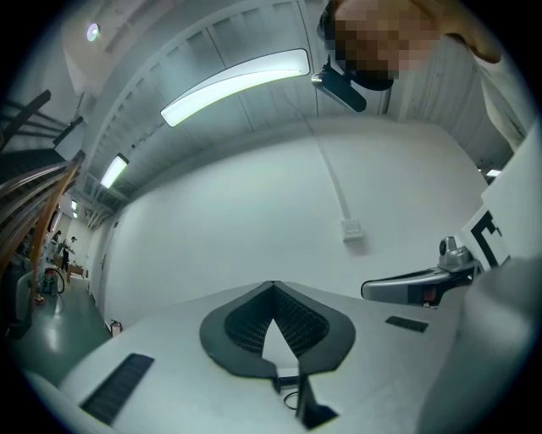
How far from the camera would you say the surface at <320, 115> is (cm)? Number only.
106.5

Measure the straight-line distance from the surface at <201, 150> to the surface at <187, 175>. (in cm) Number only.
44.5

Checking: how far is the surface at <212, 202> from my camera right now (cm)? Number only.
88.9

